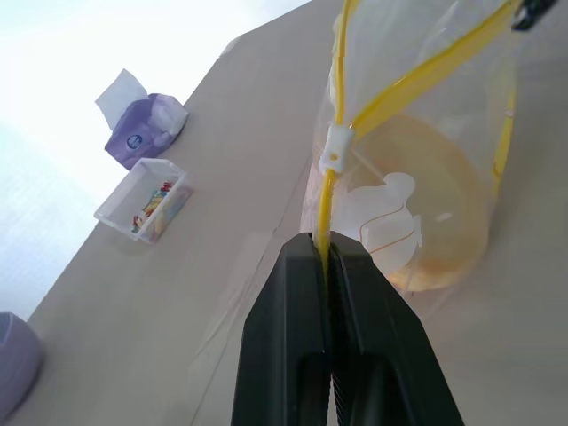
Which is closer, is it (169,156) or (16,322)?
(16,322)

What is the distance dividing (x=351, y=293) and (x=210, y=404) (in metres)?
0.23

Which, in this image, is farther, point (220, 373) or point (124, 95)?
point (124, 95)

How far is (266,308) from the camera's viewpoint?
6.6 cm

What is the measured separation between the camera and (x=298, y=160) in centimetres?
37.1

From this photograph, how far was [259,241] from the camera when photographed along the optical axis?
32.9 cm

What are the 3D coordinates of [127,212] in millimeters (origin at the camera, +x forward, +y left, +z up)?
(552, 247, 6)

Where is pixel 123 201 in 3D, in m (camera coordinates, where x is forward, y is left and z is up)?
(0.582, 0.266, 0.024)

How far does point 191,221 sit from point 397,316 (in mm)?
395

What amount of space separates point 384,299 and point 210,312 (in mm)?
268

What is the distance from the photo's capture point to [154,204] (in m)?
0.52

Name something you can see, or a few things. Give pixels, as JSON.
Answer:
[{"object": "clear plastic bag", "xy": [443, 114]}]

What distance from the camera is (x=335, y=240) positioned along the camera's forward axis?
8.4 cm

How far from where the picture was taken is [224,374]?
259mm

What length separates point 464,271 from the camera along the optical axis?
0.19 meters

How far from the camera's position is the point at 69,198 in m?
0.82

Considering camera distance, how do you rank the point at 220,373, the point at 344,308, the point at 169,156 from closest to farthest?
the point at 344,308 → the point at 220,373 → the point at 169,156

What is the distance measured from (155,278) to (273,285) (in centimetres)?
37.3
